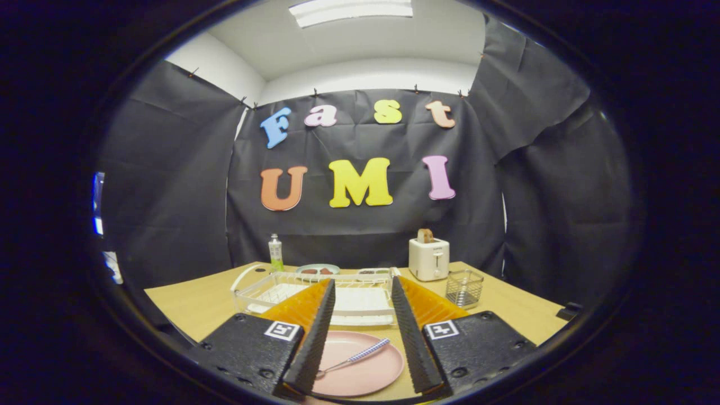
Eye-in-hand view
- Would you say the white toaster seen at [428, 258] is behind the spot at [423, 230], depth-wise, from the camera's view?
- No.
- How far is the white toaster seen at [428, 258] to the spot at [238, 279] in cm?
- Around 61.5 centimeters.
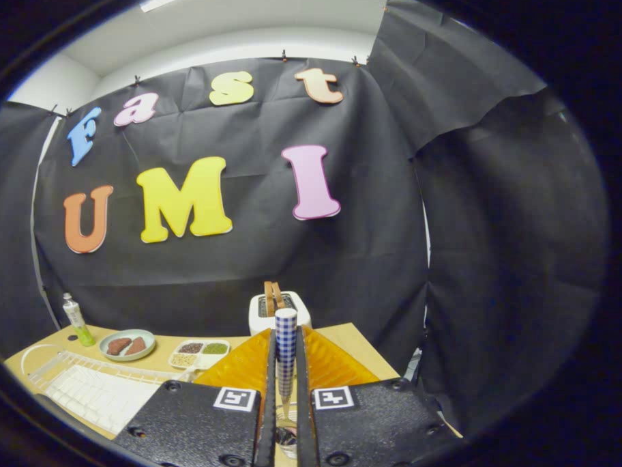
- Would you say the spot at [331, 287] is behind the wooden table seen at [353, 340], depth-wise, from the camera's view?
- Yes.
- How far is the white toaster seen at [260, 316] to the wooden table seen at [353, 340] in cm?
- Around 28.8 centimeters.
